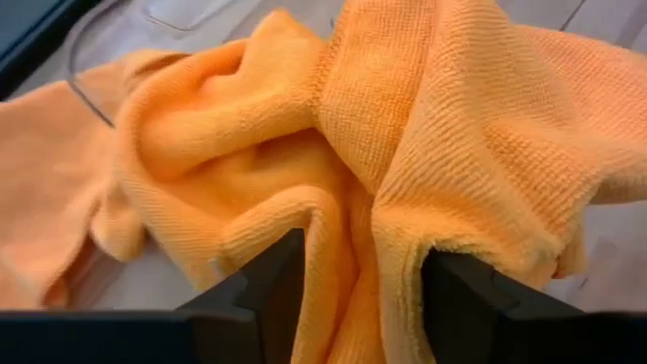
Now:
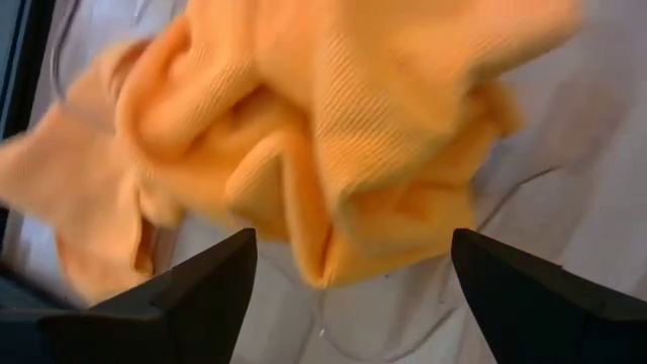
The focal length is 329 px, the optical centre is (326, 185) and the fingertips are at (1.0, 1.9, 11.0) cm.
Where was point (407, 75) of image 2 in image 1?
[507, 165]
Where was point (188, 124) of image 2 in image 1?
[203, 144]
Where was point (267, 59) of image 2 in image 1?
[331, 103]
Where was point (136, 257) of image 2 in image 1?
[53, 284]
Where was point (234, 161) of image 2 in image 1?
[242, 201]
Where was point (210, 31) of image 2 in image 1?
[270, 60]
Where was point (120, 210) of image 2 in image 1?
[67, 218]
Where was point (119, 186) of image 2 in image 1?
[83, 189]
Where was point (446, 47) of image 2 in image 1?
[560, 150]
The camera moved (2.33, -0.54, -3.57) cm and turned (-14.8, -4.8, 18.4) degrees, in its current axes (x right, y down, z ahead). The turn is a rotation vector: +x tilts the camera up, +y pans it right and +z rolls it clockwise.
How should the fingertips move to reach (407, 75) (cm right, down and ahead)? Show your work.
Match in image 1: (507, 165)
Lens distortion: small
With the camera's turn undone = (507, 165) rotated by (14.8, 4.8, -18.4) degrees = (528, 4)
Parallax in x = 528 - 407 = 121 px
Pixels from centre = 528 - 326 = 202 px
Depth = (focal length * move right - pixels from centre * move ahead) / parallax = (329 * 2.33 - 202 * (-3.57)) / 121 = (766.57 - (-721.14)) / 121 = 1487.71 / 121 = 12.3 cm
Right of the camera = (x - centre x) * depth / focal length = (407 - 326) * 12.3 / 329 = 3.0 cm
Down from the camera = (y - centre y) * depth / focal length = (75 - 185) * 12.3 / 329 = -4.1 cm
Offset = (right, down, depth) - fingertips = (3.0, -4.1, 12.3) - (1.0, 1.9, 11.0) = (2.0, -6.0, 1.3) cm
If I closed now, would that point be between the fingertips? no
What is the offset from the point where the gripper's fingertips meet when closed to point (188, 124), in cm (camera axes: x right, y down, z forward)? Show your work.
Match in image 1: (203, 144)
Lens distortion: small
With the camera's turn undone = (203, 144) rotated by (14.8, 4.8, -18.4) degrees = (207, 96)
Parallax in y = 96 - 124 = -28 px
Pixels from centre = 96 - 185 = -89 px
Depth = (focal length * move down - pixels from centre * move ahead) / parallax = (329 * (-0.54) - (-89) * (-3.57)) / (-28) = (-177.66 - 317.73) / (-28) = -495.39 / (-28) = 17.7 cm
Right of the camera = (x - centre x) * depth / focal length = (188 - 326) * 17.7 / 329 = -7.4 cm
Down from the camera = (y - centre y) * depth / focal length = (124 - 185) * 17.7 / 329 = -3.3 cm
Offset = (right, down, depth) - fingertips = (-7.4, -3.3, 17.7) - (1.0, 1.9, 11.0) = (-8.4, -5.2, 6.7) cm
If I closed now, would that point be between the fingertips? no
